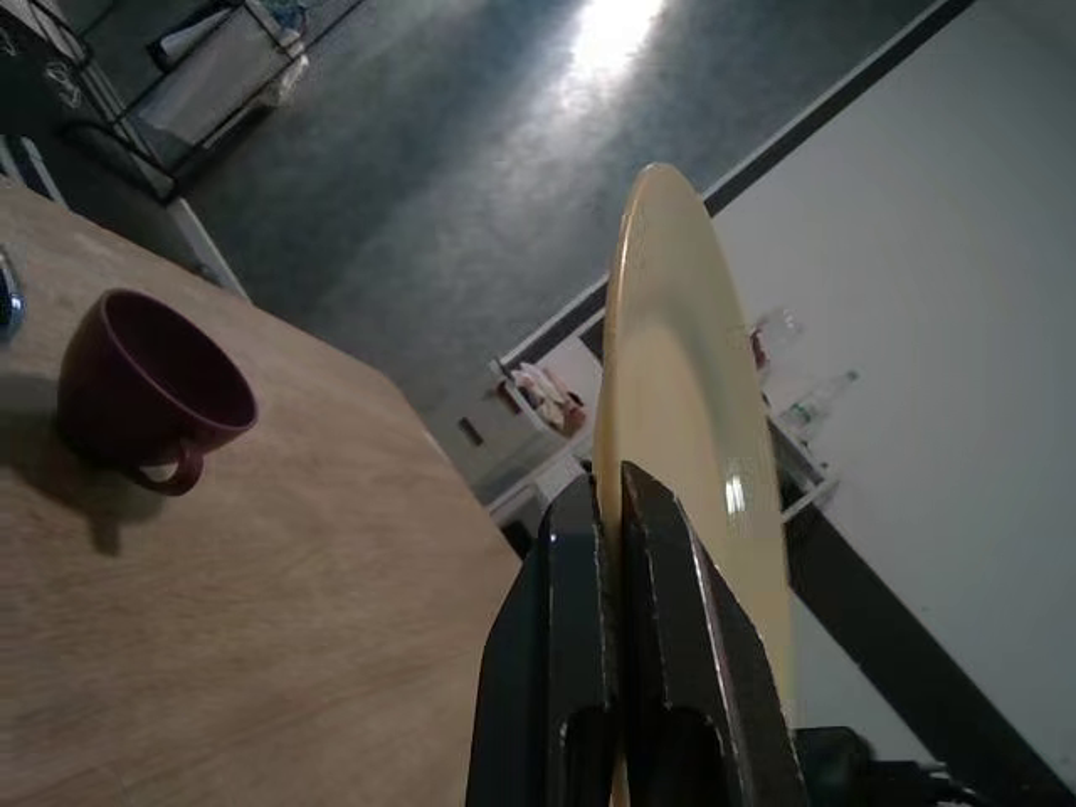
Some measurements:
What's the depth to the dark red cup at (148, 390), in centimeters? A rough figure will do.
The depth is 32 cm.

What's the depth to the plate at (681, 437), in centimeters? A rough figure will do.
The depth is 20 cm.

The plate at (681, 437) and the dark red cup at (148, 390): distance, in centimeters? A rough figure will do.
approx 26 cm

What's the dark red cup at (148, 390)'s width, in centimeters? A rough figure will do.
The dark red cup at (148, 390): about 8 cm.

